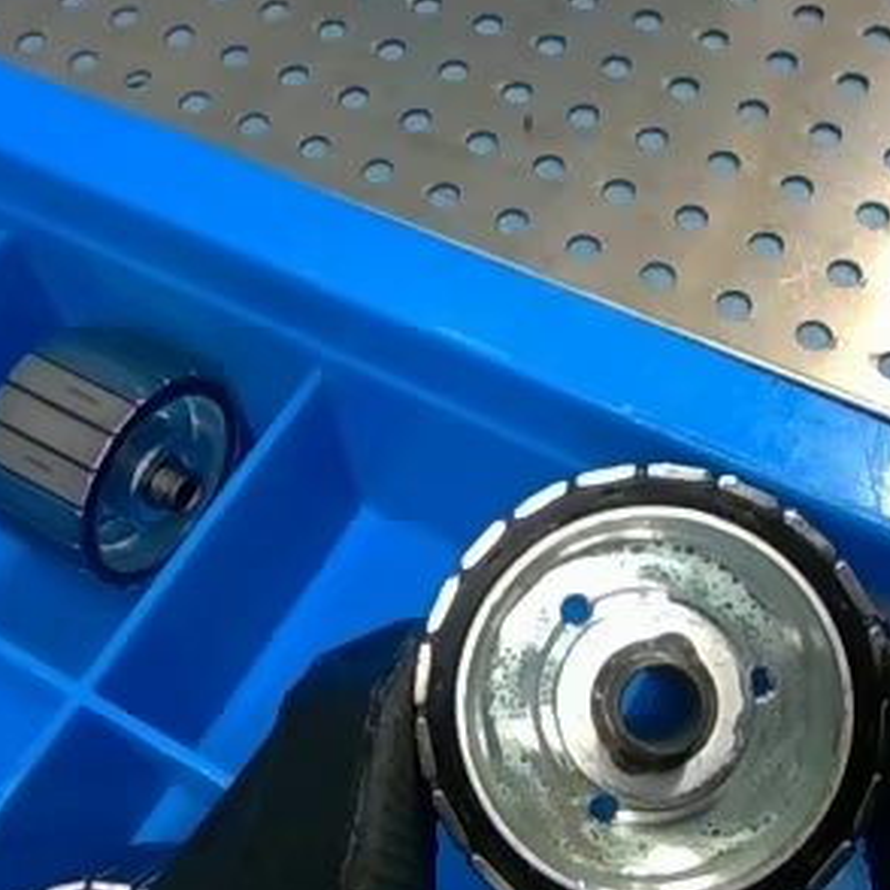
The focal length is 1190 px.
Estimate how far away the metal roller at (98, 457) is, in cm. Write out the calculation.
True size ≈ 3.3 cm
Opposite edges: (51, 540), (165, 344)
Size in pixels = sqrt((165 - 51)^2 + (540 - 344)^2) = 227 px
Distance from the camera = focal length * true size / size in pixels = 1190 * 3.3 / 227 = 17.3 cm
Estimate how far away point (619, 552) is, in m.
0.101
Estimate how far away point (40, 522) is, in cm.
17.0
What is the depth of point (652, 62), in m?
0.278
